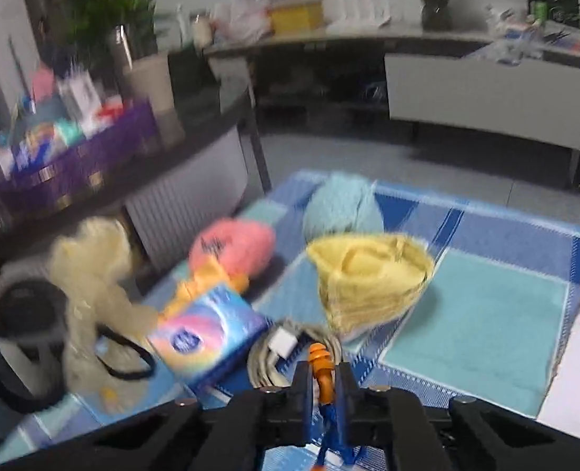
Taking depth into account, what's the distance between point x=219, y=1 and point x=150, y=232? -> 1726 millimeters
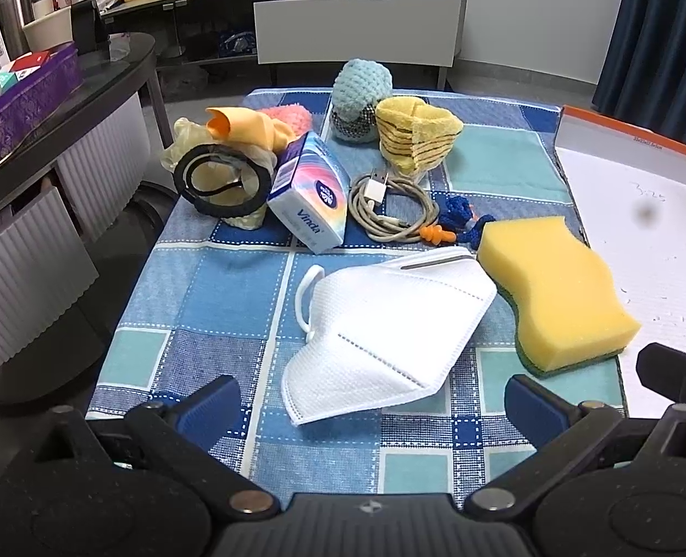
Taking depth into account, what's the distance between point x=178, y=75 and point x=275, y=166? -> 1467 millimeters
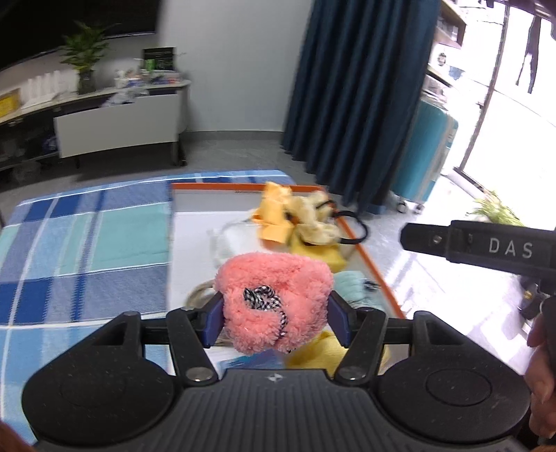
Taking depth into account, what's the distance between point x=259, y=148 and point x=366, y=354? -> 1736 millimeters
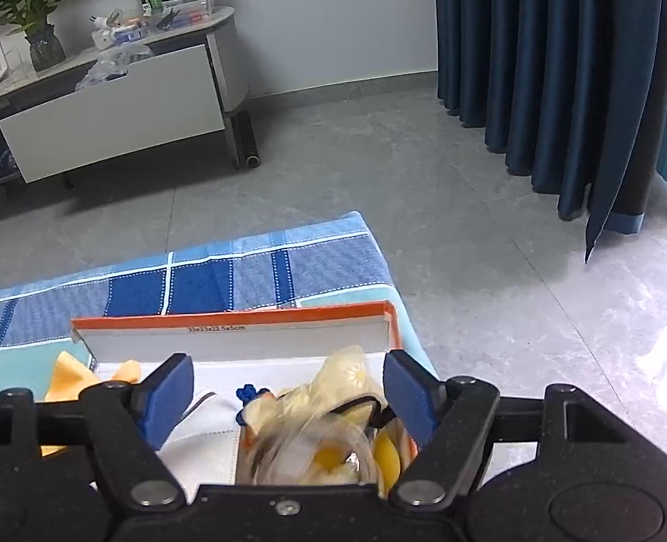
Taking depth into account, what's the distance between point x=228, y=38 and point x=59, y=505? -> 1328 millimeters
